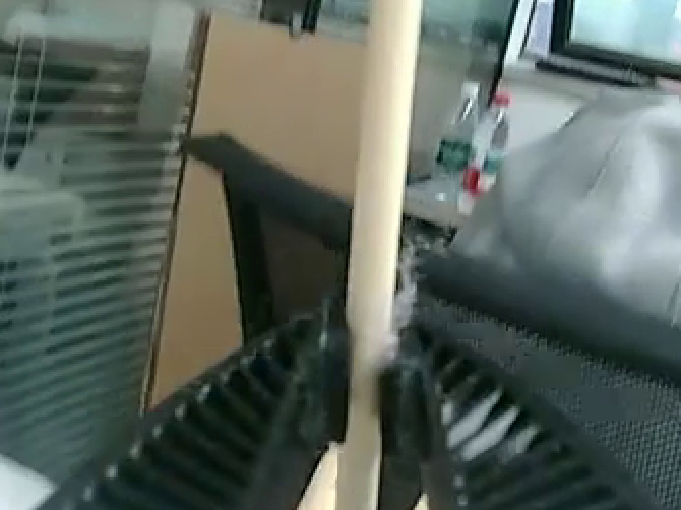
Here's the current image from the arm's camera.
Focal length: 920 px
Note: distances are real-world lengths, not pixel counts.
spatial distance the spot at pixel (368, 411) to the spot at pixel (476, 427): 3.3cm
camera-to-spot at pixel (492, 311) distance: 42.8cm
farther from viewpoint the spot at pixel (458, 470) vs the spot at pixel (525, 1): the spot at pixel (525, 1)
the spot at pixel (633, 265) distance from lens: 52.2cm
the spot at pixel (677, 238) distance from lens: 52.2cm
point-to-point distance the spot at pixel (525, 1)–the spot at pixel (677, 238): 105.9cm
